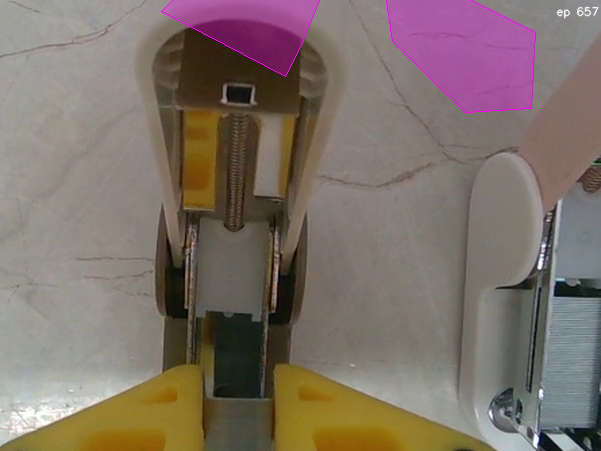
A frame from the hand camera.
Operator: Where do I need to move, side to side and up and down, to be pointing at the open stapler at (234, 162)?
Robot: 0.000 m left, 0.043 m up
